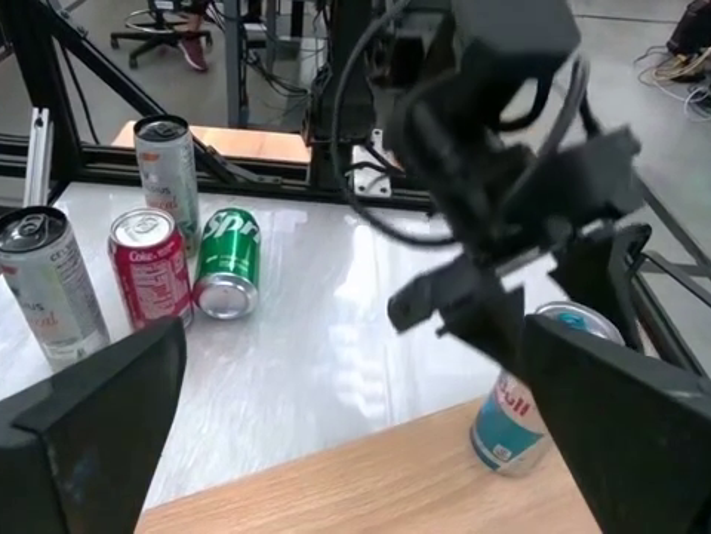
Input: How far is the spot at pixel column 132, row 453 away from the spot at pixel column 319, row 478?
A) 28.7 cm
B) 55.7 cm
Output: A
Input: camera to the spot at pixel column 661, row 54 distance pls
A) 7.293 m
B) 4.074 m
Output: B
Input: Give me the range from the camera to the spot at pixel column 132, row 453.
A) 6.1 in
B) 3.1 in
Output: B
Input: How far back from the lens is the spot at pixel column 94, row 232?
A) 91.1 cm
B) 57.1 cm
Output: B
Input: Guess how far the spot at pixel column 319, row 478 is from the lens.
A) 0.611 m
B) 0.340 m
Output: B
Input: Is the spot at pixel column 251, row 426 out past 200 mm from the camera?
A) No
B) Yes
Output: B
